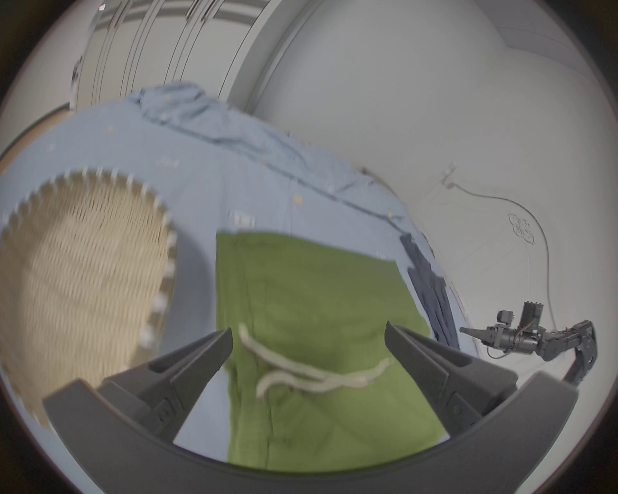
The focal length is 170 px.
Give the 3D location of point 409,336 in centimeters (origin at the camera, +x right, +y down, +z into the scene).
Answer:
(5.3, 4.7, 7.3)

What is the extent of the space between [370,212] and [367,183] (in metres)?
0.153

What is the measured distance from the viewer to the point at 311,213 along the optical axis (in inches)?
16.88

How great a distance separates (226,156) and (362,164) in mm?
1460

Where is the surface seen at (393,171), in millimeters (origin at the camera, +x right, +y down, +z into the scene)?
(897, -802, 1554)

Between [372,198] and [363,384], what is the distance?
67.3 centimetres

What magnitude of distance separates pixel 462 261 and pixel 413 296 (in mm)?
682

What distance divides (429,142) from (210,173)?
6.073 feet

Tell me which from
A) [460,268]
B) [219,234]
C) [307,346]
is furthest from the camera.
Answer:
[460,268]

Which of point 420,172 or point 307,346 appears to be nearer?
point 307,346

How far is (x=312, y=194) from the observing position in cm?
50.1

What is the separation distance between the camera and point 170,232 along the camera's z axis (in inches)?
4.95

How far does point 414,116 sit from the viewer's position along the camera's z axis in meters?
1.121

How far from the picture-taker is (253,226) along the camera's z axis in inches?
11.51

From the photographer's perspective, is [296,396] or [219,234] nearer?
[296,396]

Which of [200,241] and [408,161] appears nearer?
[200,241]

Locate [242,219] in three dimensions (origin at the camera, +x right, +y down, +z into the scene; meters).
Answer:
(-0.120, -0.050, 0.288)

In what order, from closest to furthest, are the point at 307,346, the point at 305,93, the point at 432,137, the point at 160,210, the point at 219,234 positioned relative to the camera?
the point at 160,210
the point at 307,346
the point at 219,234
the point at 305,93
the point at 432,137

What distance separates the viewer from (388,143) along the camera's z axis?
134.5 cm

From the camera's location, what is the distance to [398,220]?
30.60 inches

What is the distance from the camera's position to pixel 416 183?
1.270 meters

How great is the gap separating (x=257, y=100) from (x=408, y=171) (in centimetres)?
149.4

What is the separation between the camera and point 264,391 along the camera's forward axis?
4.65 inches
